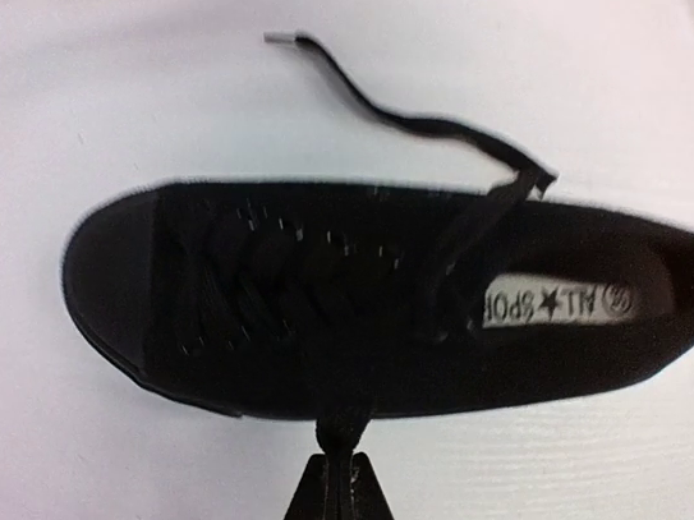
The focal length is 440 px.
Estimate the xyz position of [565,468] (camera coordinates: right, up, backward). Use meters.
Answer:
(0.089, -0.086, -0.149)

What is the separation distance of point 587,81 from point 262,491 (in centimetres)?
24.1

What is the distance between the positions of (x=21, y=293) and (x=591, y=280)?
275 millimetres

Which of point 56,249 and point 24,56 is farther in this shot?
point 24,56

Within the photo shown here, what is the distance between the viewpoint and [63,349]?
18.4 centimetres

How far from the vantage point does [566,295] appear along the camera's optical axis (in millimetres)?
145

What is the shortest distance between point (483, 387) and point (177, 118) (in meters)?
0.186

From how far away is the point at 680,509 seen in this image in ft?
0.447

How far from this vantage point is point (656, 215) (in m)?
0.165

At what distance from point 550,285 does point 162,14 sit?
256mm

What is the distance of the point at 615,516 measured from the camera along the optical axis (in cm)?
14.1

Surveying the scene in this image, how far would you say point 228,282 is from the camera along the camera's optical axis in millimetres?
132

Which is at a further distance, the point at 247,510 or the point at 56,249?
the point at 56,249

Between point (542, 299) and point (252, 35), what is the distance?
191mm

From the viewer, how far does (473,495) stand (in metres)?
0.152

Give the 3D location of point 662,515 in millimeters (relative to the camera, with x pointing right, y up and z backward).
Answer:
(142, -117, -137)

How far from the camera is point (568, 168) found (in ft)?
0.571

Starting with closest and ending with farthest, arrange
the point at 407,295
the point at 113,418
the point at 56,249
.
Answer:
the point at 407,295
the point at 113,418
the point at 56,249

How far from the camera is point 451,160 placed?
0.592 ft

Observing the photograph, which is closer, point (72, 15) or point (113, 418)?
point (113, 418)

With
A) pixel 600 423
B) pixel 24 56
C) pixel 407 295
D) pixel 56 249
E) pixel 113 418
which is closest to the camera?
pixel 407 295

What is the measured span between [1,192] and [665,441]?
1.249ft

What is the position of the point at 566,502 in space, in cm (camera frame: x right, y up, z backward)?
(9.1, -10.1, -14.6)
